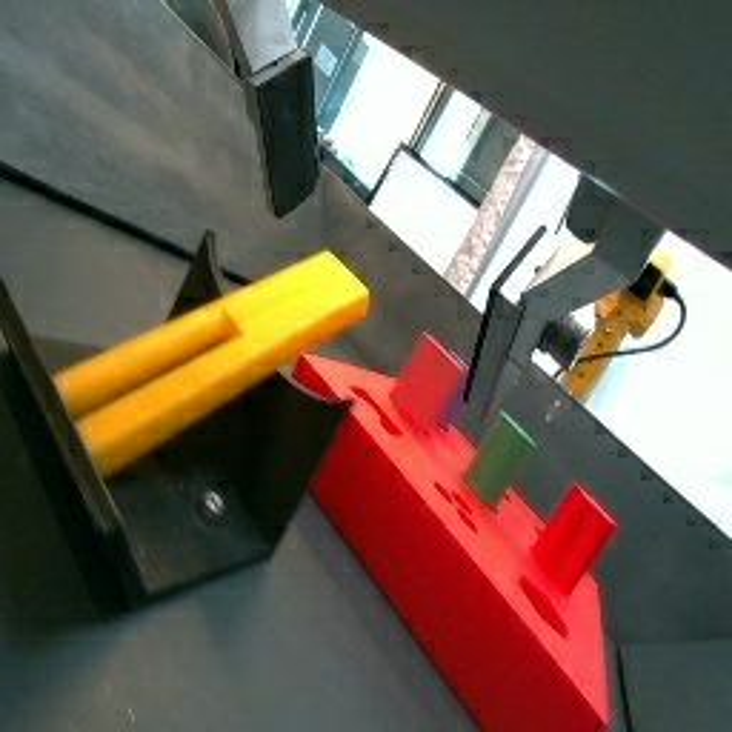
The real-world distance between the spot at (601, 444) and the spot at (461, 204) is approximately 204 centimetres.
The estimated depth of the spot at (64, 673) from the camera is 13 centimetres.
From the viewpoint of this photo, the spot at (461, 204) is 243 centimetres away.
